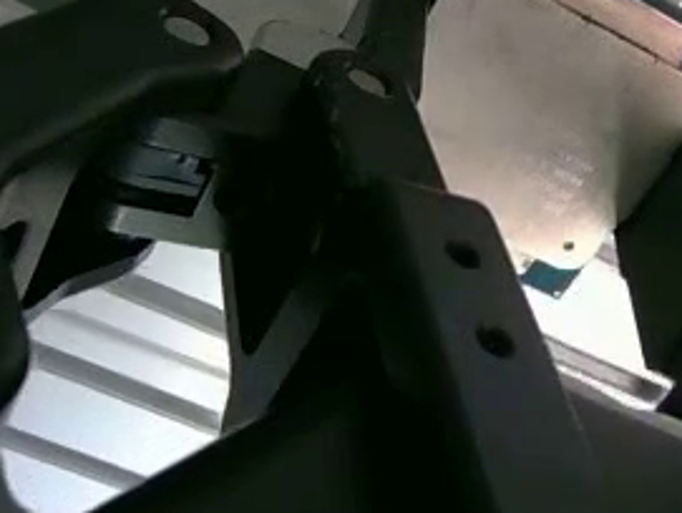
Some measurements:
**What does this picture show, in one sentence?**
It shows a close view past dark gripper parts toward a bright, striped surface and a pale, beige-grey panel.

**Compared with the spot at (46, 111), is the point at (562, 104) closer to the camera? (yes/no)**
no

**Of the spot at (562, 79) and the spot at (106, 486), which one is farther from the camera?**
spot at (106, 486)

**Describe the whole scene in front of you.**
Dark gripper parts with round holes fill much of the view. Behind them is a bright white surface crossed by grey bars or grooves, and at the upper right there is a pale beige-grey panel. A small teal piece shows at the panel's lower edge.

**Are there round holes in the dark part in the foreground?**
Yes, there are round holes in it.

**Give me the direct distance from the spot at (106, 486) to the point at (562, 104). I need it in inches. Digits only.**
10.5

